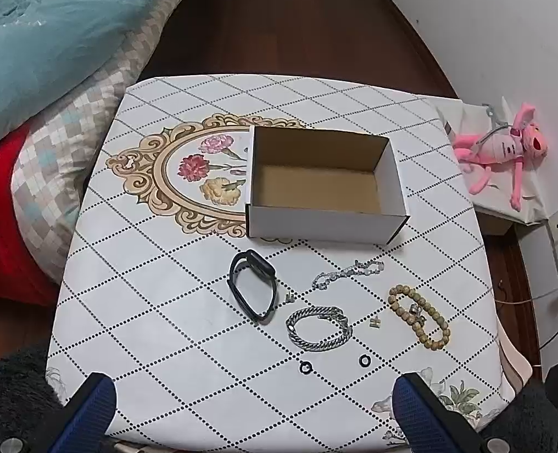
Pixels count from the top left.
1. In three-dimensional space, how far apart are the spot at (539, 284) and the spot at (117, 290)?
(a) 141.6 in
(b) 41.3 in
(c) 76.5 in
b
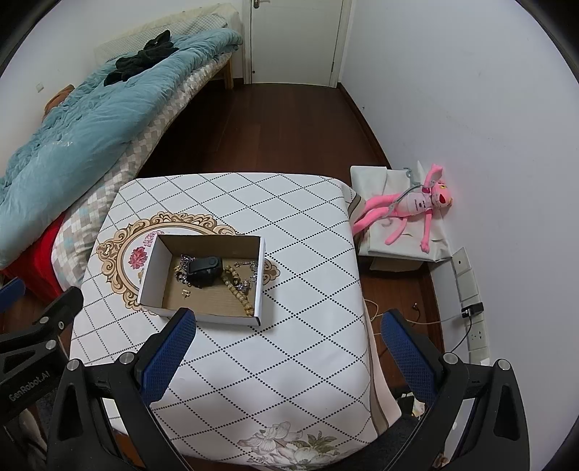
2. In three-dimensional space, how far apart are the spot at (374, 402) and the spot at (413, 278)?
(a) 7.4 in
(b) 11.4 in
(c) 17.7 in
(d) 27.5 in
d
